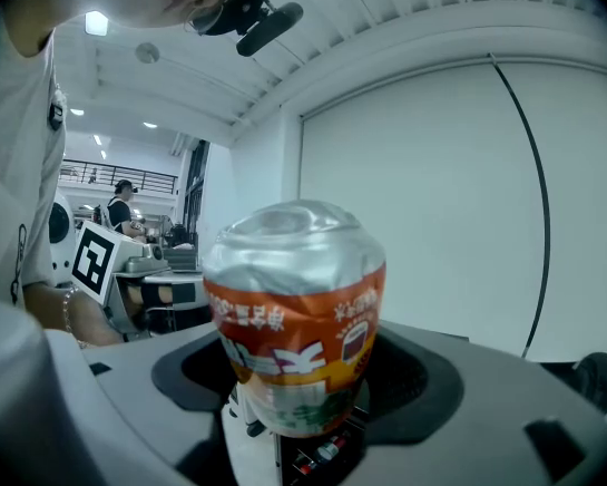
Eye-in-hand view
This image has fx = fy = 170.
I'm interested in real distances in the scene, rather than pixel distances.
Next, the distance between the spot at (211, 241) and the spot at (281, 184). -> 1.72 metres.
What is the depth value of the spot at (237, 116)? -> 1.82 metres.
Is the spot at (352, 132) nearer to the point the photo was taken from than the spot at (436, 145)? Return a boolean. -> False
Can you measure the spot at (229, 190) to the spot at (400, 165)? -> 1.99 metres.
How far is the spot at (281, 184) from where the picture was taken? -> 1.40 metres.
